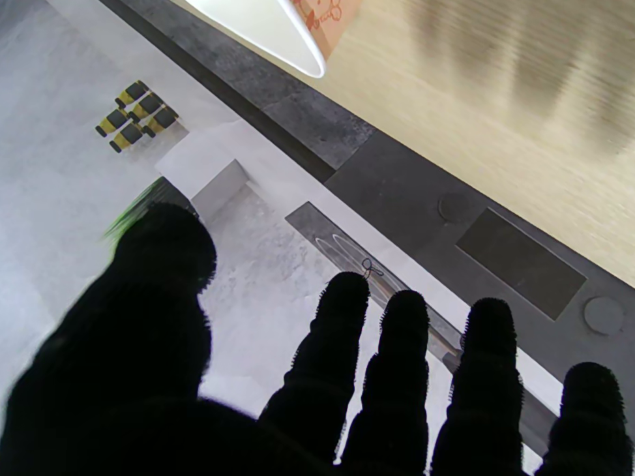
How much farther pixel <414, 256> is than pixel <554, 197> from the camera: 14.3cm.
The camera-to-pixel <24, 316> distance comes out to 50.4cm.
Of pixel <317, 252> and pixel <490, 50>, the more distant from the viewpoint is pixel <317, 252>.
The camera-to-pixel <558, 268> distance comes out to 36.0cm.
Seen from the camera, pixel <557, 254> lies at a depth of 36.3cm.
